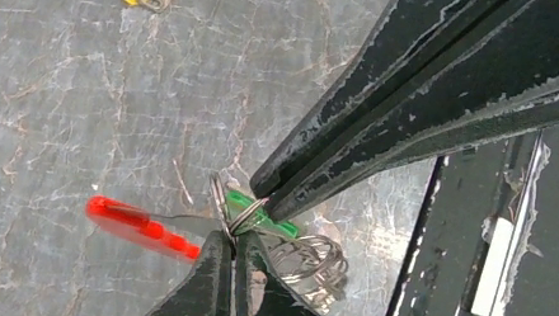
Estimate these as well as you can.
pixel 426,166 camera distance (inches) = 15.6
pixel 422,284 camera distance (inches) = 14.6
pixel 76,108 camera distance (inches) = 14.9
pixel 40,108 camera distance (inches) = 14.7
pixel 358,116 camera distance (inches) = 4.1
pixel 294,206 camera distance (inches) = 4.7
